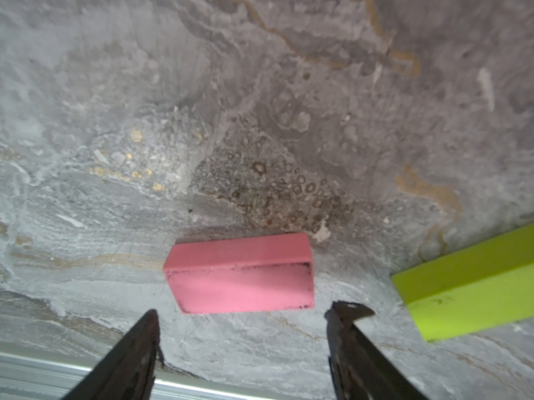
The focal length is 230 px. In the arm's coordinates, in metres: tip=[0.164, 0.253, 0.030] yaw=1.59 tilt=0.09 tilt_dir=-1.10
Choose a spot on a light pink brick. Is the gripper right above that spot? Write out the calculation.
Light pink brick: pixel (240, 274)
Spot straight below the gripper: (247, 313)
Gap right in the image ~ -0.004 m
Gap up in the image ~ 0.022 m
Image right, in the arm's axes = (cos(yaw), sin(yaw)) = (cos(1.59), sin(1.59)) = (-0.019, 1.000)
Image up, in the arm's axes = (-sin(yaw), cos(yaw)) = (-1.000, -0.019)
Move = gap right * image right + gap up * image up = -0.004 * (-0.019, 1.000) + 0.022 * (-1.000, -0.019) = (-0.022, -0.004) m
New position = tip + move = (0.164, 0.253) + (-0.022, -0.004) = (0.142, 0.249) m
Length of the move = sqrt((-0.022)**2 + (-0.004)**2) = 0.022 m
Lined up (within 0.02 m)? 0.022 >= 0.02, so no
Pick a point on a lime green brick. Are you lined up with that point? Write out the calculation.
Lime green brick: pixel (494, 282)
Spot straight below the gripper: (247, 313)
Gap right in the image ~ 0.088 m
Gap up in the image ~ 0.025 m
Image right, in the arm's axes = (cos(yaw), sin(yaw)) = (cos(1.59), sin(1.59)) = (-0.019, 1.000)
Image up, in the arm's axes = (-sin(yaw), cos(yaw)) = (-1.000, -0.019)
Move = gap right * image right + gap up * image up = 0.088 * (-0.019, 1.000) + 0.025 * (-1.000, -0.019) = (-0.027, 0.088) m
New position = tip + move = (0.164, 0.253) + (-0.027, 0.088) = (0.137, 0.341) m
Length of the move = sqrt((-0.027)**2 + 0.088**2) = 0.092 m
Lined up (within 0.02 m)? 0.092 >= 0.02, so no
